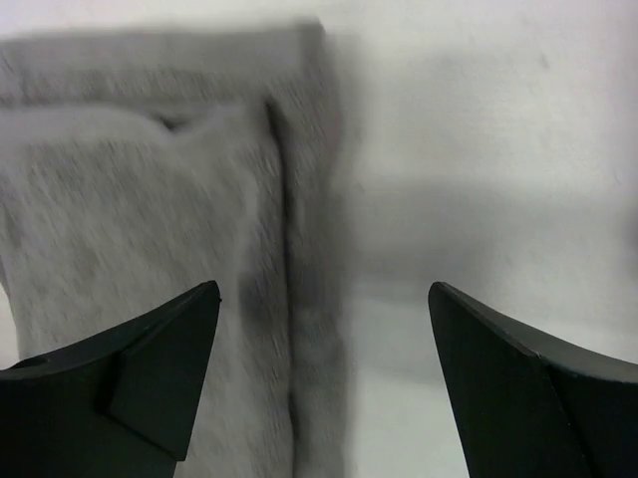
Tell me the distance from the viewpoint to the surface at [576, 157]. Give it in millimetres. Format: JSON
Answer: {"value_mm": 139}
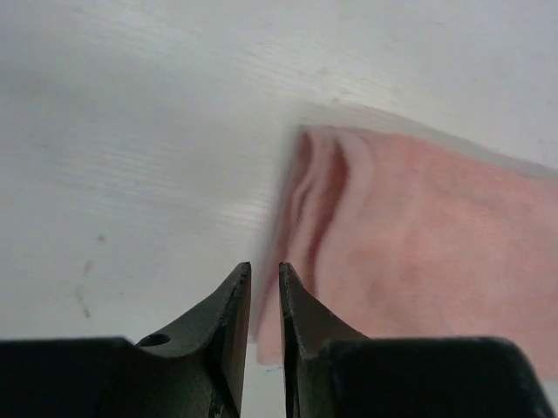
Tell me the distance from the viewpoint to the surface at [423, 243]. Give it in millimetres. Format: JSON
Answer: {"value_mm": 251}
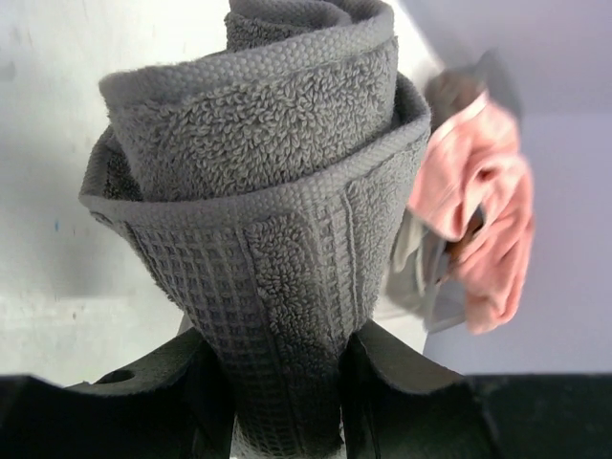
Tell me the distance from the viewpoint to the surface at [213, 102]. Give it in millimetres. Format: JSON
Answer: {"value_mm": 62}
